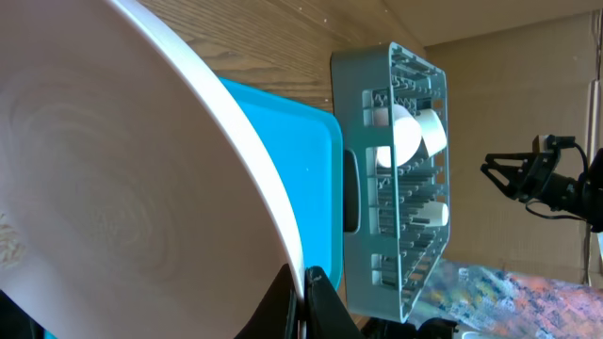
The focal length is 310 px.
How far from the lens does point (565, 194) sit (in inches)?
20.67

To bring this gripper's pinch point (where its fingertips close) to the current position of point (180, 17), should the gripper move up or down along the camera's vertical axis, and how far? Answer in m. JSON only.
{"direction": "up", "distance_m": 0.179}

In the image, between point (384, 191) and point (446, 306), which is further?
point (446, 306)

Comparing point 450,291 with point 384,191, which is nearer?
point 384,191

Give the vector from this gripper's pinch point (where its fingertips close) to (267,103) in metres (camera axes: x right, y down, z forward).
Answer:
(-0.042, -0.117, 0.282)

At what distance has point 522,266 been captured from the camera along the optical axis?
97.0 centimetres

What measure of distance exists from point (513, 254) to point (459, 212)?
20.2cm

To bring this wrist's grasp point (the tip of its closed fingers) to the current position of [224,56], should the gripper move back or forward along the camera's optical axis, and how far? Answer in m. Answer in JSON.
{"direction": "forward", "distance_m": 0.238}

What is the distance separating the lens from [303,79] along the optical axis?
46.0 cm

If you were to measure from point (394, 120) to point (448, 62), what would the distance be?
0.726 meters

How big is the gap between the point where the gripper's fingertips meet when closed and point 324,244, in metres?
0.423

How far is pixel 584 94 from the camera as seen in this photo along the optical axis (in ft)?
2.832

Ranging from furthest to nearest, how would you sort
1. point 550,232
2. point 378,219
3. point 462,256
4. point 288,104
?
point 462,256, point 550,232, point 378,219, point 288,104

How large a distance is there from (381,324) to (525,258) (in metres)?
0.634

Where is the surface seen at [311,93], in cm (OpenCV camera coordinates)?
(1.4, -12.0, 47.7)

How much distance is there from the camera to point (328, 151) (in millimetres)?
514

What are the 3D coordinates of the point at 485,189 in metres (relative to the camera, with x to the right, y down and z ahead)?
(0.616, 0.064, 1.022)

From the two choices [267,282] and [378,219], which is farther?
[378,219]

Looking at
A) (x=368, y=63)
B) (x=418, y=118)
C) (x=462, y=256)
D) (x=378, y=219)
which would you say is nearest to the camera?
(x=368, y=63)

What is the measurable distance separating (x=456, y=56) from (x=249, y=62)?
946 mm

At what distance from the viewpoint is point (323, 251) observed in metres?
0.505

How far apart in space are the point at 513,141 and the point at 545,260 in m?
0.379

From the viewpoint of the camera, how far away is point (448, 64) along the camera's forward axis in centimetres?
106.6

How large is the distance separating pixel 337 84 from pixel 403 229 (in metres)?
0.392

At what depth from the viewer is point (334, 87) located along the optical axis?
53.2 centimetres

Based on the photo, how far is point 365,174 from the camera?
52.8 centimetres

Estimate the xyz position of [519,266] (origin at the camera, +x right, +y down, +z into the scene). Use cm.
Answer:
(69.8, 30.6, 97.3)
